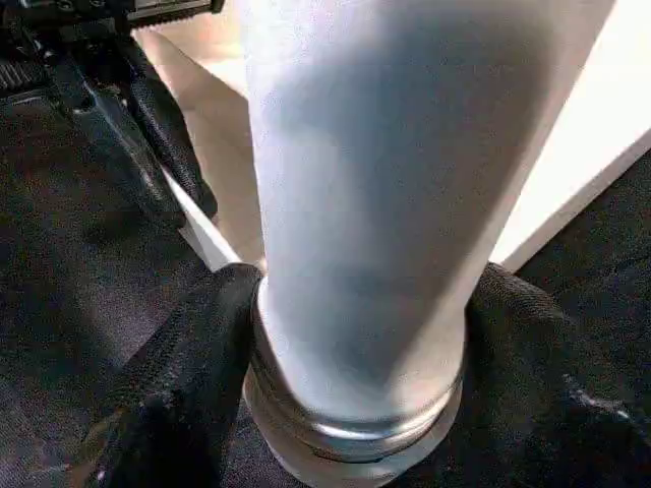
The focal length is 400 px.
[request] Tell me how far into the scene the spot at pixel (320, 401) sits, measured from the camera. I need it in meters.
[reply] 0.078 m
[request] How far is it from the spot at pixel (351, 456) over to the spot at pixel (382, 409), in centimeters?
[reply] 1.3 cm
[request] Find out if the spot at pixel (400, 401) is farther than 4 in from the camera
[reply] No
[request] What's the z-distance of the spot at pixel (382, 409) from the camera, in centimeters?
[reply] 7.7 cm
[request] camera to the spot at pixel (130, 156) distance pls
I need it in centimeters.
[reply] 16.2 cm
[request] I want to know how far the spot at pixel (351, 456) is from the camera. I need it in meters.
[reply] 0.081 m
